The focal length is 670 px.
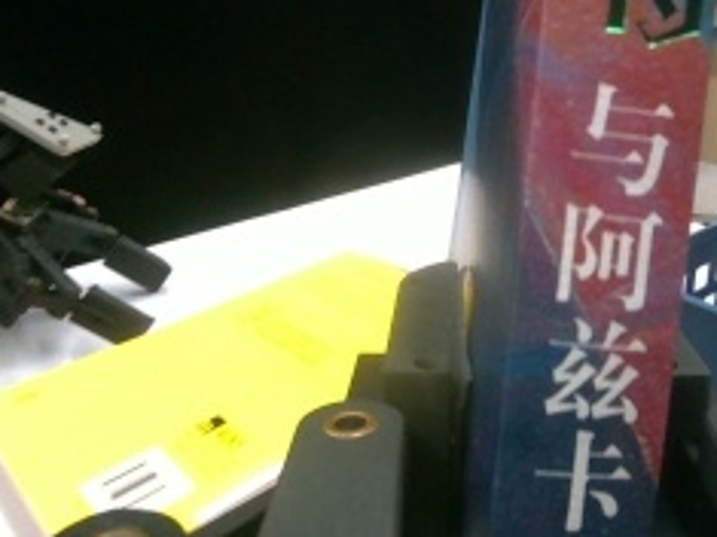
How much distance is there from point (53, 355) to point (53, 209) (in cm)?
9.4

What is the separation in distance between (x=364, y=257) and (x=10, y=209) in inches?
7.86

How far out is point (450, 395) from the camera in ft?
0.249

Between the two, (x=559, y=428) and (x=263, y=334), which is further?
(x=263, y=334)

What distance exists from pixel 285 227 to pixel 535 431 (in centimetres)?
52.2

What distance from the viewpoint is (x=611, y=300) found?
5.7 cm

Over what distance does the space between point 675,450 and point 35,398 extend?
1.023 feet

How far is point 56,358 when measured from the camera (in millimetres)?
414

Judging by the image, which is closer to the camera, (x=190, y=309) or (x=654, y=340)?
(x=654, y=340)

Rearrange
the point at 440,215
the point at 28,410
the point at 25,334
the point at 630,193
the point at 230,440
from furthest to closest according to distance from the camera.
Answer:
the point at 440,215 → the point at 25,334 → the point at 28,410 → the point at 230,440 → the point at 630,193

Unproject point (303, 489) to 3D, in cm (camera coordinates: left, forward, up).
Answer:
(0.5, 6.2, -2.0)

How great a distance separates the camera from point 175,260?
0.532 metres

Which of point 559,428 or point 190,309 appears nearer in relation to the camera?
point 559,428

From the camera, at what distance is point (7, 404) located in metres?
0.321

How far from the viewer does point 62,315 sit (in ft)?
1.282

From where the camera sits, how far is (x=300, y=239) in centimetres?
54.7

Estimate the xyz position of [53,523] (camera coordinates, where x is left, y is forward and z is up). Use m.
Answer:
(0.106, 0.249, -0.090)

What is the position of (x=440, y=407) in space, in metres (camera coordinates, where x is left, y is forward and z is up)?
(-0.010, 0.076, -0.016)

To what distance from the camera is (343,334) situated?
0.343 meters

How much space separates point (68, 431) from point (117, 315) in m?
0.108

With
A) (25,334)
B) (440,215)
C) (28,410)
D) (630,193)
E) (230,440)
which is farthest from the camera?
(440,215)

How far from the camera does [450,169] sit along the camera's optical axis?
677 mm
